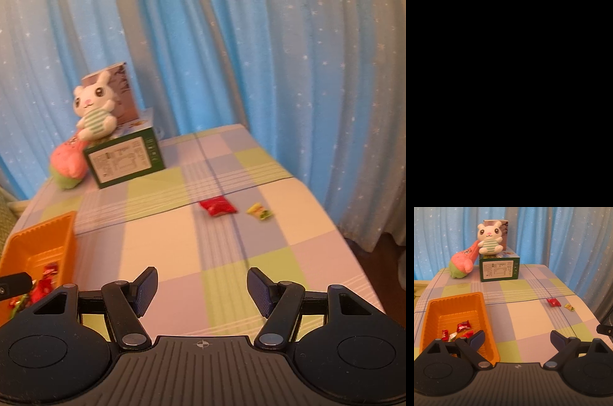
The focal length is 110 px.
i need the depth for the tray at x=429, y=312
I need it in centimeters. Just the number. 30.8
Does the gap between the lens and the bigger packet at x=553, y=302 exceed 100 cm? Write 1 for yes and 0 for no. 0
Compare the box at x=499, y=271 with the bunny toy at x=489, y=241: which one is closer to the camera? bunny toy
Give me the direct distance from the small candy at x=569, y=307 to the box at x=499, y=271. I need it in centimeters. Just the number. 37.8
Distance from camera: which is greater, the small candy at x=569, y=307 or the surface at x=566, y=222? surface at x=566, y=222
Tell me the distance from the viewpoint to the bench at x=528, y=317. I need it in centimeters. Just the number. 42.2
